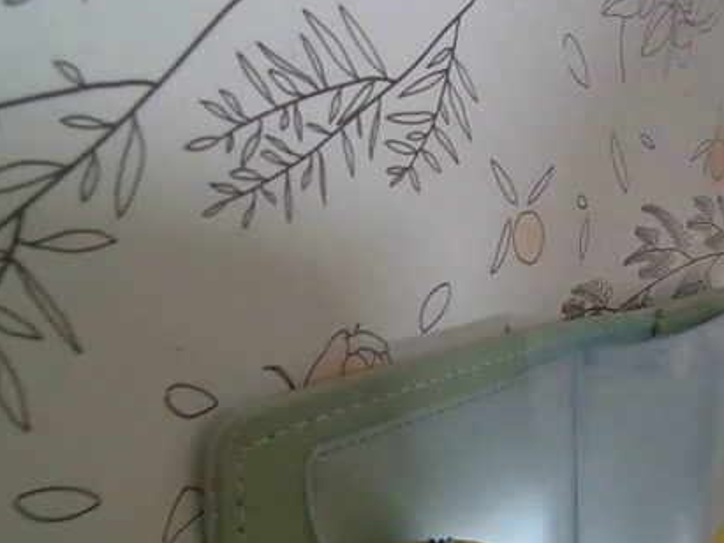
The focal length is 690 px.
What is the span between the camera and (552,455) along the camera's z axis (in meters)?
0.119

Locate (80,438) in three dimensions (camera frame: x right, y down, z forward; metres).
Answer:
(-0.027, 0.016, 0.066)

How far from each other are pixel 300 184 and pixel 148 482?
0.121ft

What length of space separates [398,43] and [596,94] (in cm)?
5.3

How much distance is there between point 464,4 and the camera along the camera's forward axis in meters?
0.101

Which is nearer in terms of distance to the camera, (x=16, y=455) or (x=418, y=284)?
(x=16, y=455)

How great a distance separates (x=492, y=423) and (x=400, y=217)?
3.7 centimetres

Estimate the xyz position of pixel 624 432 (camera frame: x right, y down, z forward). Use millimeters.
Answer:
(53, 33, 133)

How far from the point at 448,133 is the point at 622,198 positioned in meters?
0.056

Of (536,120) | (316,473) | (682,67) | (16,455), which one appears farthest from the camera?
(682,67)

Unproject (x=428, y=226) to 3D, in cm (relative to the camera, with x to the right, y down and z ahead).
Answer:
(1.0, -0.6, 9.8)

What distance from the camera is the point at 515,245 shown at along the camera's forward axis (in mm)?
113

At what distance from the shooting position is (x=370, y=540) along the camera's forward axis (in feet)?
0.294

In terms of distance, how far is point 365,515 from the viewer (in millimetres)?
89

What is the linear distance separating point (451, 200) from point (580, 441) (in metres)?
0.058

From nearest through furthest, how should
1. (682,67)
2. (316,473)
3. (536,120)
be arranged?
(316,473)
(536,120)
(682,67)

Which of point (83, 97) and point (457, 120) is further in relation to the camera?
point (457, 120)

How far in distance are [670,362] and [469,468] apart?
0.211 feet

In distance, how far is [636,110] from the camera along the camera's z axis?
0.140 m

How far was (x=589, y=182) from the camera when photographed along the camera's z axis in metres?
0.128

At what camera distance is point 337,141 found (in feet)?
0.281

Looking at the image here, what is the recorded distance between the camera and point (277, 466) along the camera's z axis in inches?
3.14

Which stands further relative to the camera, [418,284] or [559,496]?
[559,496]
